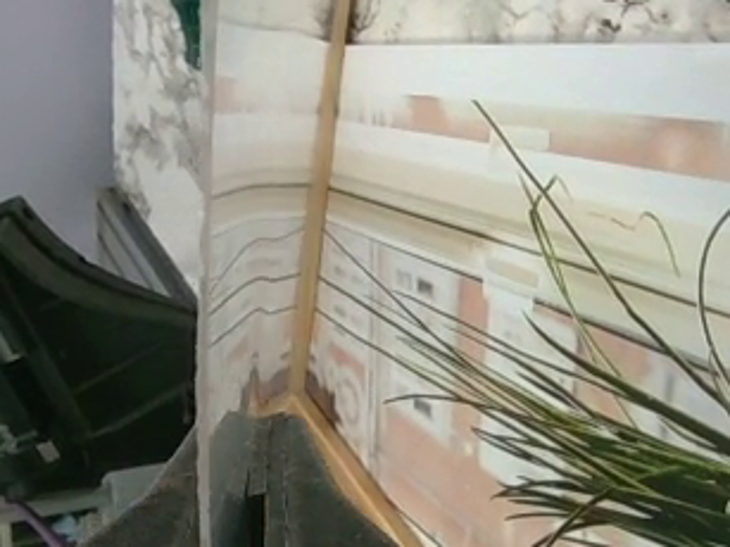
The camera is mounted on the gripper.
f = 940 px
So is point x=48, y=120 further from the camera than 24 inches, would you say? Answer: Yes
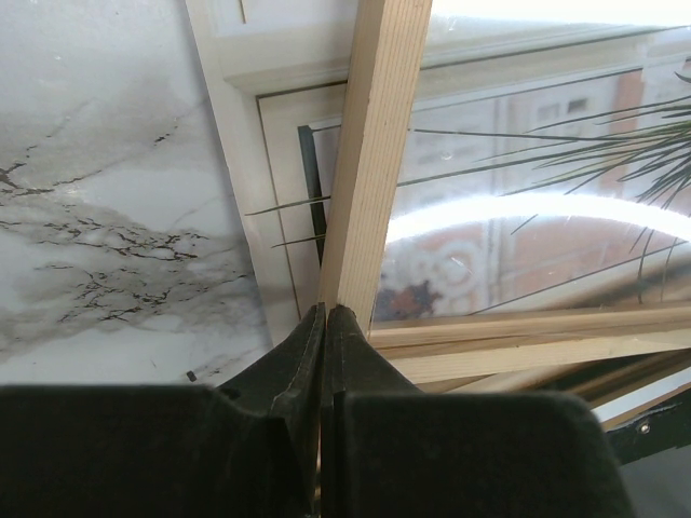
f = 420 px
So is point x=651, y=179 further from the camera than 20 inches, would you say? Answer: No
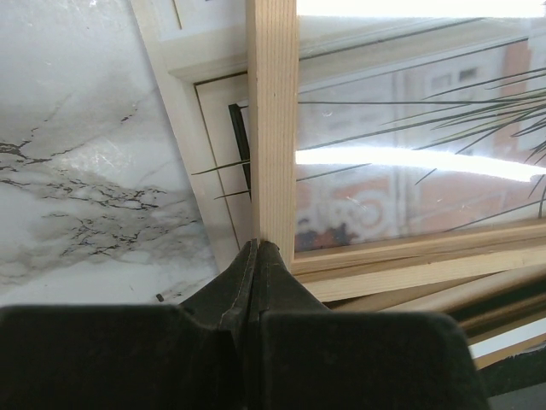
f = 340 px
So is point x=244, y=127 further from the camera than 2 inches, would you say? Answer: Yes
